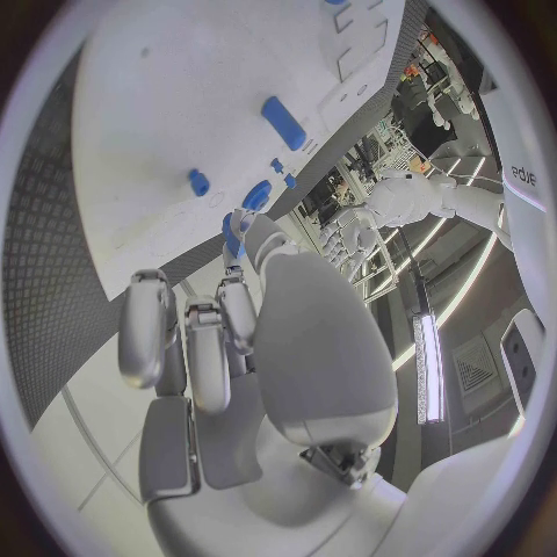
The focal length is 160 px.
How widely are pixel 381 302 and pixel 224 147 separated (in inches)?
123.57

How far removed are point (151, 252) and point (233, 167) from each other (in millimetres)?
117

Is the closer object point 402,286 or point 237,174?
point 237,174

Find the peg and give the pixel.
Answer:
(233, 232)

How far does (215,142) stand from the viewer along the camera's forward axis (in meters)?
0.09

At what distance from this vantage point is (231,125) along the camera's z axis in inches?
3.54

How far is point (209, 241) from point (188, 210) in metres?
0.14

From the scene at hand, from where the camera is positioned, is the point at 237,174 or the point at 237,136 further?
the point at 237,174

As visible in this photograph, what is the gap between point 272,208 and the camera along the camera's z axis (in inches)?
17.86

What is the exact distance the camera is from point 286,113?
0.09 m

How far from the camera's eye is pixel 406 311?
1.93 metres

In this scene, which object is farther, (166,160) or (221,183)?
(221,183)

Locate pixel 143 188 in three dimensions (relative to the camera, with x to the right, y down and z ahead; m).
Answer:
(-0.082, -0.046, 0.073)

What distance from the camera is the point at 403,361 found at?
1190 mm

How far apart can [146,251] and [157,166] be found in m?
0.10

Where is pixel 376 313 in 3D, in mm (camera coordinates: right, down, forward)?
(1853, 511, 2439)

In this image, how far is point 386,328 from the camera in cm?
211.7

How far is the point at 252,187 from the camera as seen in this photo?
23.1 centimetres
